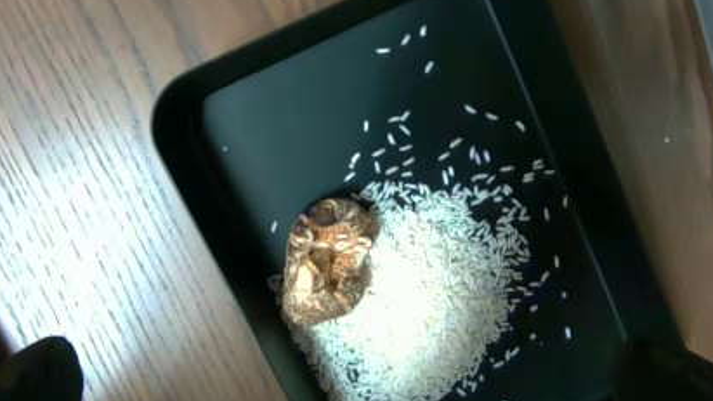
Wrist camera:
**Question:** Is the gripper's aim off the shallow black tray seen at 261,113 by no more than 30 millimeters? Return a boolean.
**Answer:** False

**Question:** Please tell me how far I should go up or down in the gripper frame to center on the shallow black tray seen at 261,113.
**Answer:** 30 millimeters down

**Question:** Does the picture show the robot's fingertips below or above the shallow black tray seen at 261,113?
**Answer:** Below

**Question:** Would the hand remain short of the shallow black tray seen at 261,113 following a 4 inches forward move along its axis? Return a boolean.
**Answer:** True

